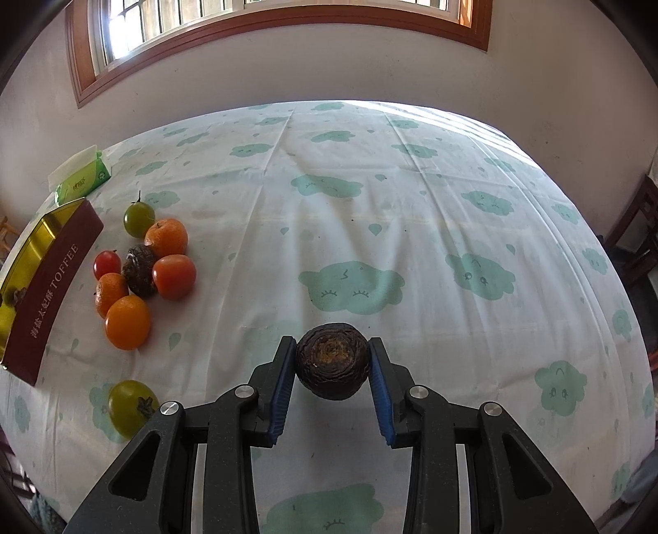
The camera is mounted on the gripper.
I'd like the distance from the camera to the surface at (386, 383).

8.4 cm.

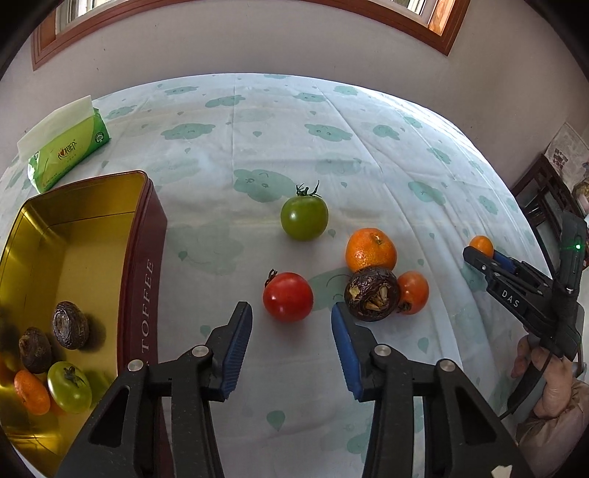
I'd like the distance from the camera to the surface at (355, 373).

7.1 cm.

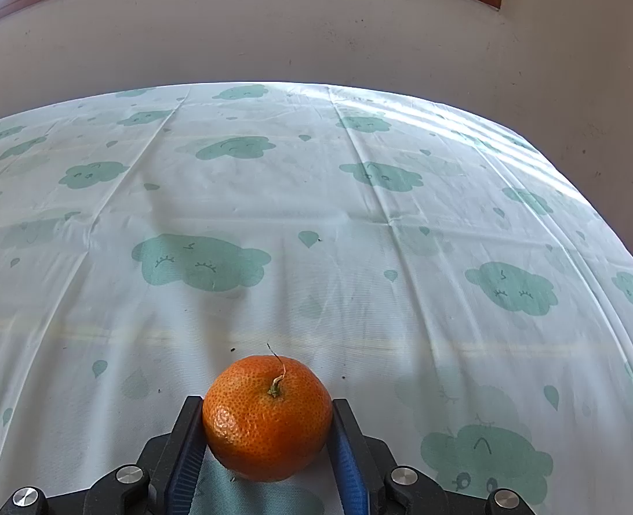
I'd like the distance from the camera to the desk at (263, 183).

24.2 cm.

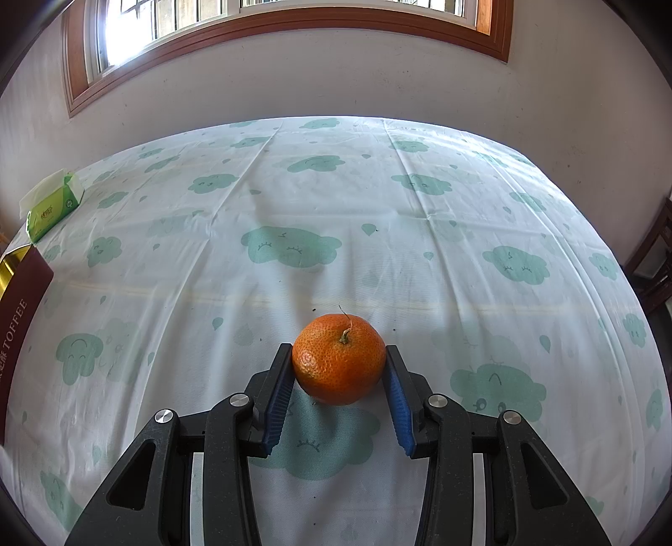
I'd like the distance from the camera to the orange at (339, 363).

9.6 cm.

